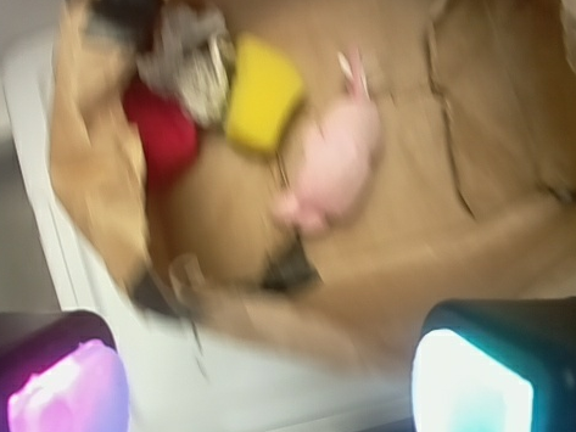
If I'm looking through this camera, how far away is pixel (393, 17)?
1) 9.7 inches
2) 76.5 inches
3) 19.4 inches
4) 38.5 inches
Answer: 1) 9.7 inches
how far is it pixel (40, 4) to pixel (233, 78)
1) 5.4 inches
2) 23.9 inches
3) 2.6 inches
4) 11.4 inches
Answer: 1) 5.4 inches
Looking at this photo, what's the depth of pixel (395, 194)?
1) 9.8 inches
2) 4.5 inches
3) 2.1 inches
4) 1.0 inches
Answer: 1) 9.8 inches
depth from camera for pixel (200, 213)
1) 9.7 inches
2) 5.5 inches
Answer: 1) 9.7 inches
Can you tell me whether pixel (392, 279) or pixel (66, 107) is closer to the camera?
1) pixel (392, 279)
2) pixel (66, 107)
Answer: 2) pixel (66, 107)
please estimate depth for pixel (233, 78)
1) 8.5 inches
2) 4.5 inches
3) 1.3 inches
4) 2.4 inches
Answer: 1) 8.5 inches
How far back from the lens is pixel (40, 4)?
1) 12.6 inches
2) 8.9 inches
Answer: 2) 8.9 inches
